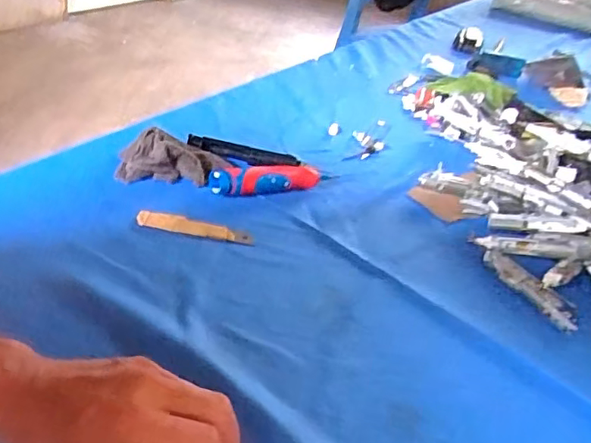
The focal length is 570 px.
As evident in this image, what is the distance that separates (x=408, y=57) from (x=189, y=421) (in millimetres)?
949

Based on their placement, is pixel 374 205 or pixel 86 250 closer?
pixel 86 250

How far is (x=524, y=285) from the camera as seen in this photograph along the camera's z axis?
1.983 feet

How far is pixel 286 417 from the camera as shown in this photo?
16.26 inches

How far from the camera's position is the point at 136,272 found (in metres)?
0.498

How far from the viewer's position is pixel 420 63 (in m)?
1.097

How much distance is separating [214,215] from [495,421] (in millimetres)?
309

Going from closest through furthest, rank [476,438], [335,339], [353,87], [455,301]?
[476,438], [335,339], [455,301], [353,87]

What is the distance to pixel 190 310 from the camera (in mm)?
472

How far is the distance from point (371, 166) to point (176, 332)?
0.393 metres

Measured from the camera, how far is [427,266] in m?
0.611

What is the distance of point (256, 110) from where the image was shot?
0.824 metres

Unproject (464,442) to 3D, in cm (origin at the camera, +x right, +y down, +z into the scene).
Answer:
(11.7, 16.1, 44.0)

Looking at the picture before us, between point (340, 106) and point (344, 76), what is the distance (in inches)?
5.04

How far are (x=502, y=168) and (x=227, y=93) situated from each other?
38.3 centimetres

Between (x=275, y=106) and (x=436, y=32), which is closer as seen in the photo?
(x=275, y=106)

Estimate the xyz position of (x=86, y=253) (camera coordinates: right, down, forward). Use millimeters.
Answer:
(-195, 30, 502)

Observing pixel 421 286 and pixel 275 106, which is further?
pixel 275 106

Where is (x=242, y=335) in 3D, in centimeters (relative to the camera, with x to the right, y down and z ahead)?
(-4.7, 9.4, 47.0)

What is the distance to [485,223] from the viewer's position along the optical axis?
690 mm

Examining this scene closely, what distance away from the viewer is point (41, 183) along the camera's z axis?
1.885 feet

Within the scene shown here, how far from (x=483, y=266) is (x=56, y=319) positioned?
42.9 cm

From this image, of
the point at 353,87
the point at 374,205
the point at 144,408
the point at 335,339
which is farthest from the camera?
the point at 353,87
